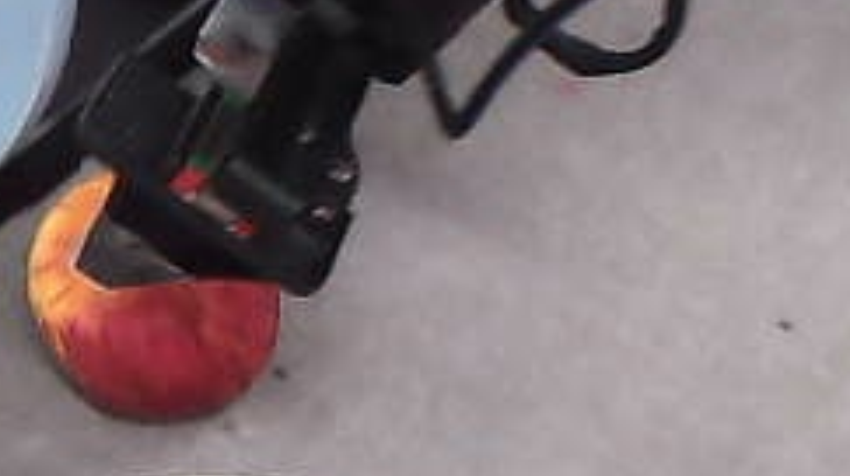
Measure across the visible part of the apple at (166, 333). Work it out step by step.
Actual size ≈ 7.5 cm
Edges: (32, 243), (247, 387)
Size in pixels = √((247 - 32)² + (387 - 243)²) = 259 px
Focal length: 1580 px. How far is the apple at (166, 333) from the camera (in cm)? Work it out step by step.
Depth = focal length × actual size / size in pixels = 1580 × 7.5 / 259 = 45.8 cm
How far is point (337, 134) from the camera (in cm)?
37.4
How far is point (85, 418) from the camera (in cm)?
50.2
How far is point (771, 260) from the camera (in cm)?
54.4
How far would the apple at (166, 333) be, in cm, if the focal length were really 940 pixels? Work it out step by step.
Depth = focal length × actual size / size in pixels = 940 × 7.5 / 259 = 27.2 cm
